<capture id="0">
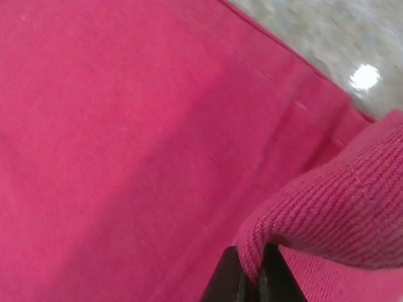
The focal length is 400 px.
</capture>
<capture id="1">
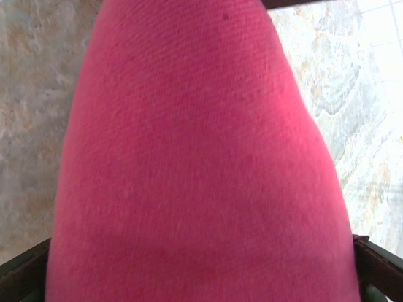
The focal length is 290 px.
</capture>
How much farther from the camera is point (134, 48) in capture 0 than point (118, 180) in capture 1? 15.2 centimeters
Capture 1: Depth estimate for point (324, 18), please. 33.5 centimeters
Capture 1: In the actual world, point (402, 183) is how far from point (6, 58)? 66.5 centimeters
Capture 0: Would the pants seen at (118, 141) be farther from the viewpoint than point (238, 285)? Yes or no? yes
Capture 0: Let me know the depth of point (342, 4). 17.5 centimeters
